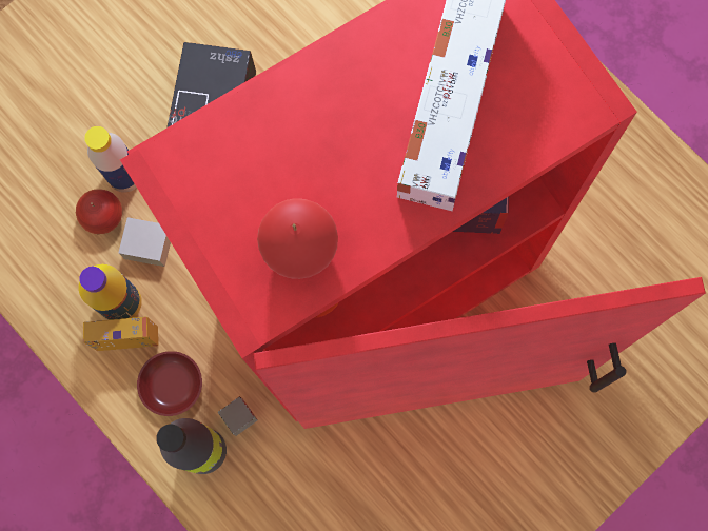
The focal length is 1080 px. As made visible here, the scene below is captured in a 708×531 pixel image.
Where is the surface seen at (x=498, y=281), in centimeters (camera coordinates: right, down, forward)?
(19.4, 2.2, 143.5)

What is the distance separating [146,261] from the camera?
1.458 meters

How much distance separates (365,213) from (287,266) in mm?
93

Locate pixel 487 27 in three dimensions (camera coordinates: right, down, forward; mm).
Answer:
(109, -195, 878)

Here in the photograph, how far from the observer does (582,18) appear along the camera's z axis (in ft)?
7.477

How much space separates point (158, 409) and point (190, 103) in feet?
1.336

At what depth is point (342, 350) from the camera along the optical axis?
2.818 feet

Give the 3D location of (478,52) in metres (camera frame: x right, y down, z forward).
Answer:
(0.102, -0.174, 0.873)

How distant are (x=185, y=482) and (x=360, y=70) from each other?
69.8 centimetres

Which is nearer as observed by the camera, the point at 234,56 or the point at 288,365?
the point at 288,365

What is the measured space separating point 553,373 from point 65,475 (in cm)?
116.9

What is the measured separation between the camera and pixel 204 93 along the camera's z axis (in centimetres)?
144.9

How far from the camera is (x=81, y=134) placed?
151.5 centimetres

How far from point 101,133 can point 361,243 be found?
0.590m

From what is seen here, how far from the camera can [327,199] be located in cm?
88.8

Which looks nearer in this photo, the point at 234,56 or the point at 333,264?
the point at 333,264

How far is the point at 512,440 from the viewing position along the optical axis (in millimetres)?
1403

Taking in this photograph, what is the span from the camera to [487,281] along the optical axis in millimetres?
1435

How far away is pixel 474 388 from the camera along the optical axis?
127.7 centimetres

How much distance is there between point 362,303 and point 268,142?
29.9 cm
